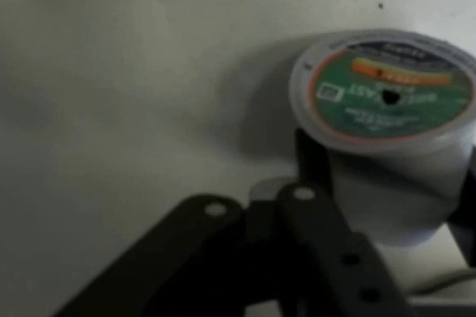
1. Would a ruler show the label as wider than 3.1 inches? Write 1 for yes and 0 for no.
0
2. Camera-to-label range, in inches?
Its depth is about 5.9 inches.
